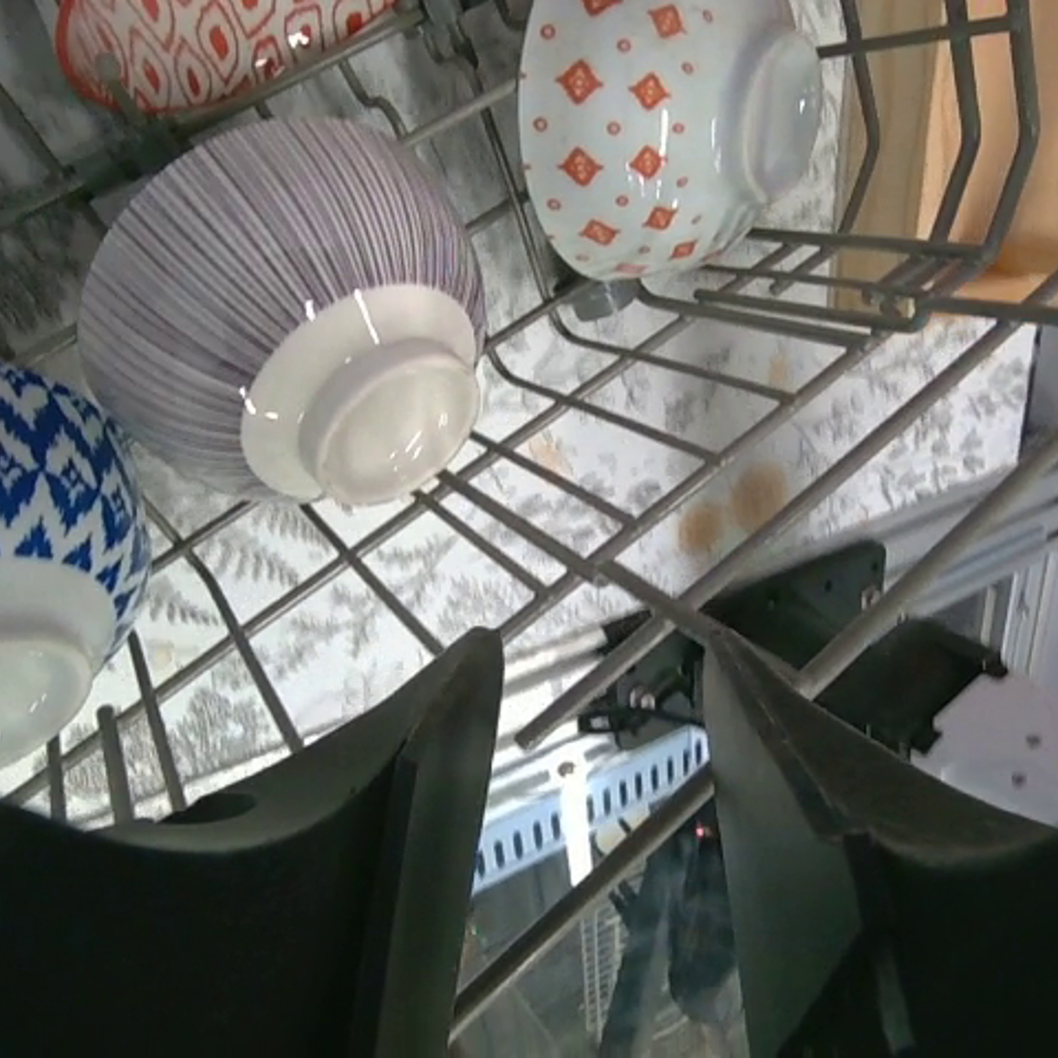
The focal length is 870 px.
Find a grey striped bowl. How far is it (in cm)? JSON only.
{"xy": [278, 219], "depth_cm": 17.6}
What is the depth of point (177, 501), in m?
0.31
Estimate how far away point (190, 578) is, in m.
0.32
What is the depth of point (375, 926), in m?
0.08
